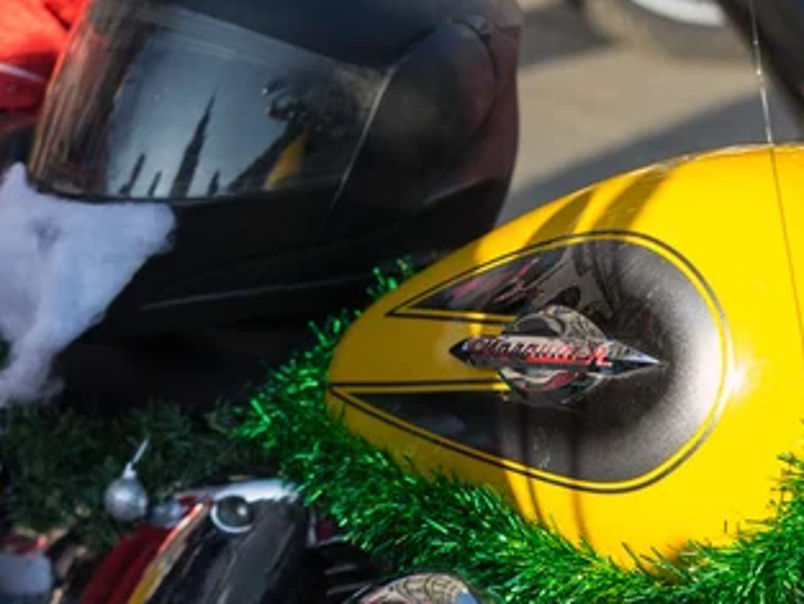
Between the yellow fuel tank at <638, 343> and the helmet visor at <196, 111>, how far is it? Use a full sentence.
The helmet visor at <196, 111> and the yellow fuel tank at <638, 343> sit about 0.51 m from each other.
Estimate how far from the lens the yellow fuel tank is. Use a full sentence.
The yellow fuel tank has a depth from the camera of 1.78 m.
